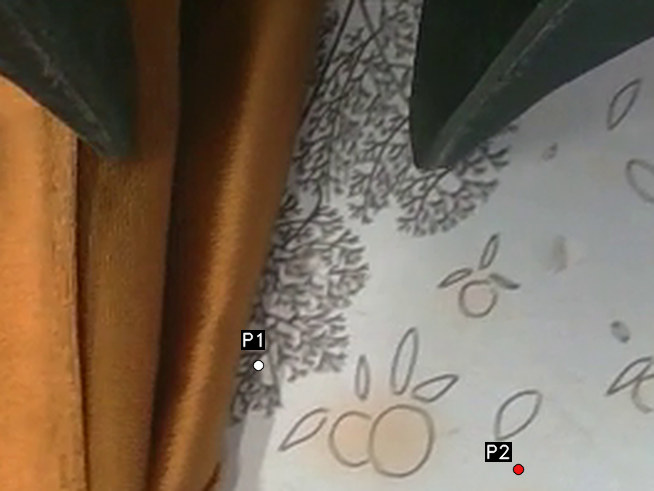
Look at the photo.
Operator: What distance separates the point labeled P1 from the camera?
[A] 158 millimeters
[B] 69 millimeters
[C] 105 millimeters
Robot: A
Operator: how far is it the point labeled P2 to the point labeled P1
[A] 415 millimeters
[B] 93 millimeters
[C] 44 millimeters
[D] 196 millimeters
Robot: C
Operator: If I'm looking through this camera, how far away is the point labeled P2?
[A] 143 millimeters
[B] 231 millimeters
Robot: A
